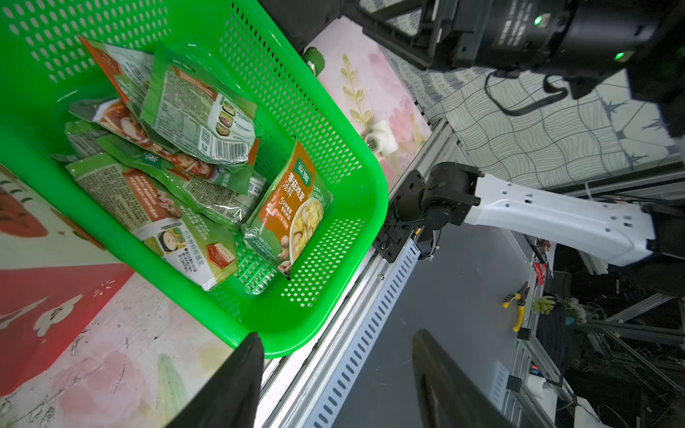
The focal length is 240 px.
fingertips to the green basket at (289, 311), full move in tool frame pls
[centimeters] The TCP reaches the green basket at (289, 311) after a tool-frame translation of 5.6 cm left, 13.7 cm down and 13.6 cm forward.
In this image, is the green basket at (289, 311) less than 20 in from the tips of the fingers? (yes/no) Yes.
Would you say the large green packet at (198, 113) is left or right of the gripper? Looks like left.
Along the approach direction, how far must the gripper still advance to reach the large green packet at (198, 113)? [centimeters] I'd say 20.7 cm.
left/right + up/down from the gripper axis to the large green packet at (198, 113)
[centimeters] Move the gripper 14.7 cm left and 5.7 cm up.
